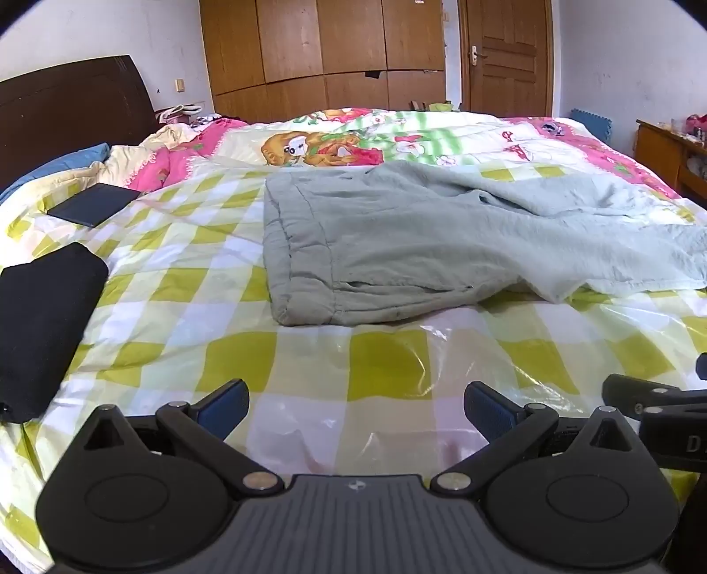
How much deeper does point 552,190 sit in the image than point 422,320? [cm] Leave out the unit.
21.5
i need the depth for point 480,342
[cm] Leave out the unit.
21.4
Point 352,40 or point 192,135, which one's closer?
point 192,135
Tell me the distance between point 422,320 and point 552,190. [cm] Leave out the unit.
41.3
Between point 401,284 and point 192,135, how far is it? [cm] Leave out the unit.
121.1
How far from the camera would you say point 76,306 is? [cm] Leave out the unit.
28.5
